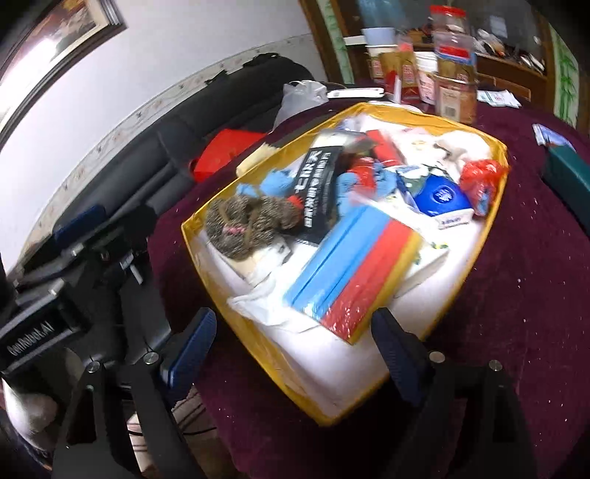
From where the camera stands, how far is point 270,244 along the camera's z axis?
7.29 inches

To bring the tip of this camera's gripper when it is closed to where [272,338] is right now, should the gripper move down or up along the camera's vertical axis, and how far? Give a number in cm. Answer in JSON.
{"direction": "down", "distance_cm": 3.1}

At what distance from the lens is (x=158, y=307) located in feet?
2.361

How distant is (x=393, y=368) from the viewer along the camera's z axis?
0.079 meters

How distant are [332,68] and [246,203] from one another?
1.736 m

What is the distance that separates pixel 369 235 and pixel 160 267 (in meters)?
0.254

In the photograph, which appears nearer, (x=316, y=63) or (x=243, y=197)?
(x=243, y=197)

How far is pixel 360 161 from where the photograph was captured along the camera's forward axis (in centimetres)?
19.4

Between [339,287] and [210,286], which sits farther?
[210,286]

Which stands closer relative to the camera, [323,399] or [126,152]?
[323,399]

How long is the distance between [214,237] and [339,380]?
0.471 feet

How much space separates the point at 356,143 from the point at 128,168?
109.1 cm

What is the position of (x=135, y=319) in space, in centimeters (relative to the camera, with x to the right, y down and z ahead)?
(-64.7, 29.2, 73.0)

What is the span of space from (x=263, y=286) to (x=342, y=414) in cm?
12.2

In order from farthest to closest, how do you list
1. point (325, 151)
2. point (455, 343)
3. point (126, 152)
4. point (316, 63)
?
point (316, 63), point (126, 152), point (325, 151), point (455, 343)

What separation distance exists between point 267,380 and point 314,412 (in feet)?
0.197

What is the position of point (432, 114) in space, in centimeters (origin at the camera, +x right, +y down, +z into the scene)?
(24.8, -23.9, 29.7)

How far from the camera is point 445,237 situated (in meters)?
0.160

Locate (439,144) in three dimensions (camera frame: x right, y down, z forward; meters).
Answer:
(0.159, -0.113, 0.191)

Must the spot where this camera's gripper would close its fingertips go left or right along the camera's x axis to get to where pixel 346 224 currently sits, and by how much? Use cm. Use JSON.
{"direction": "right", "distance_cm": 3.2}

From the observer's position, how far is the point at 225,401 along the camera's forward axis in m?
0.136

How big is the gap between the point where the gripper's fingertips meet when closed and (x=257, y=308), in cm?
3.9

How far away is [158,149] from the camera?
871 millimetres

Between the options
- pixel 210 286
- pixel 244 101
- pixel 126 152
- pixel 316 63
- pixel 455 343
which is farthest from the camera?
pixel 316 63

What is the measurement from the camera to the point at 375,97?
366 millimetres

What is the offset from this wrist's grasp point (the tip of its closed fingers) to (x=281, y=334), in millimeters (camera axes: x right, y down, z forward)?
(-10, 28, 31)

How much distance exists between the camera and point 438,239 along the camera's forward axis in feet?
0.458
